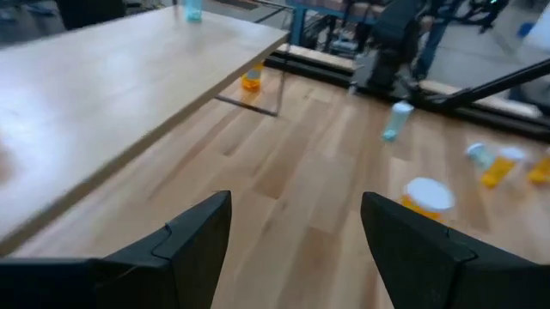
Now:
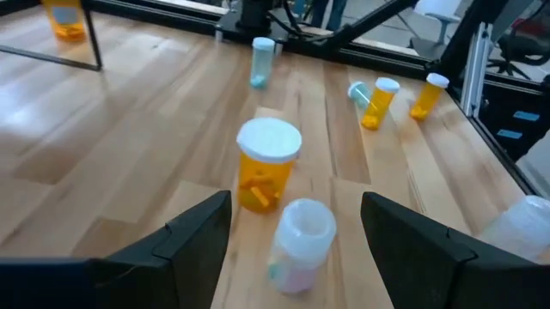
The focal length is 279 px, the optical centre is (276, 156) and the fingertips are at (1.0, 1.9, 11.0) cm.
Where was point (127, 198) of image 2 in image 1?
[321, 216]
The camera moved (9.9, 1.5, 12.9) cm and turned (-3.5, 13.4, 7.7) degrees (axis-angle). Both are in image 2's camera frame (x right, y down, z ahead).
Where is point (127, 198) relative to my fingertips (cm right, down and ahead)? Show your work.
Match in image 1: (321, 216)
Lens distortion: small
With the camera's turn undone = (321, 216) rotated by (3.5, -13.4, -7.7) degrees = (262, 196)
Parallax in x = 262 - 127 = 135 px
Pixels from centre = 262 - 276 = -14 px
Depth = (focal length * move right - pixels from centre * move ahead) / parallax = (279 * 9.9 - (-14) * 12.9) / 135 = (2762.1 - (-180.6)) / 135 = 2942.7 / 135 = 21.8 cm
Right of the camera ~ -11.8 cm
Down from the camera ~ 3.3 cm
From the fingertips = (right, down, depth) - fingertips = (-11.8, 3.3, 21.8) - (1.0, 1.9, 11.0) = (-12.8, 1.4, 10.8) cm
Between the fingers? no
